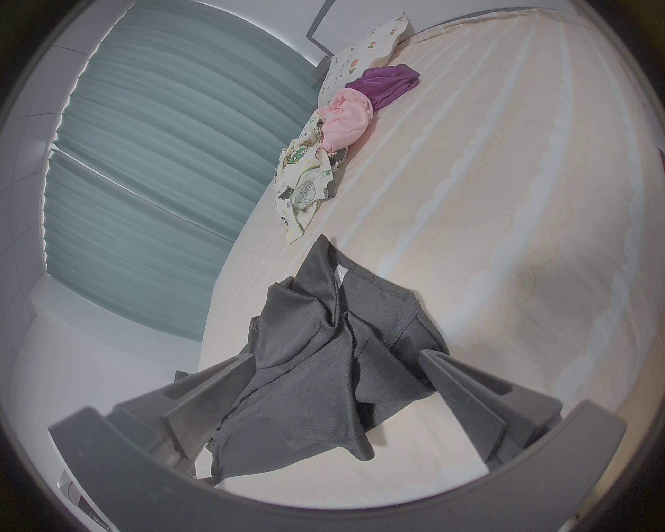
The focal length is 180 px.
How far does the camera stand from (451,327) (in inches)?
3.82

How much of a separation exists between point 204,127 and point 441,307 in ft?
5.855

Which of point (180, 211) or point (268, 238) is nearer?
point (268, 238)

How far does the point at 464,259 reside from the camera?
0.346 feet

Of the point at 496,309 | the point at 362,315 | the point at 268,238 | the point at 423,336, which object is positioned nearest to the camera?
the point at 496,309

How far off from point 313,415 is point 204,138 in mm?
1766

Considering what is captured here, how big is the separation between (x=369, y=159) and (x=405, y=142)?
0.219 ft

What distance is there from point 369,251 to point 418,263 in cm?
5.7

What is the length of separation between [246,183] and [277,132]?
1.661ft

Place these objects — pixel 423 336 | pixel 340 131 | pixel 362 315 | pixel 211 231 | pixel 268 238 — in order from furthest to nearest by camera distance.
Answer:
pixel 211 231 > pixel 268 238 > pixel 340 131 > pixel 362 315 > pixel 423 336

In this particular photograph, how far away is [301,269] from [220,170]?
1550 mm

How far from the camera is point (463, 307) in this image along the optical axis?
9.6 cm

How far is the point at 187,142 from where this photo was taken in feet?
3.268

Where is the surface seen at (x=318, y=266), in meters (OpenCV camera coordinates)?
(-0.016, 0.000, 0.210)

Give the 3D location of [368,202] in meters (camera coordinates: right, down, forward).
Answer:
(0.045, -0.080, 0.214)

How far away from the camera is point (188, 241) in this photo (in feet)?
4.651

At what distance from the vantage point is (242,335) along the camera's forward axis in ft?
1.216

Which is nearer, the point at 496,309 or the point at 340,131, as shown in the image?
the point at 496,309

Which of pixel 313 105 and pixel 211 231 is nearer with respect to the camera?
pixel 313 105

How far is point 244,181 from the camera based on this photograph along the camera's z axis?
4.449 feet

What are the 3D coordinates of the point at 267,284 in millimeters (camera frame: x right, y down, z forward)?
(-136, 37, 364)

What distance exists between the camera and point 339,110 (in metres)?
0.298

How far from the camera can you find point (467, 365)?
0.203 ft
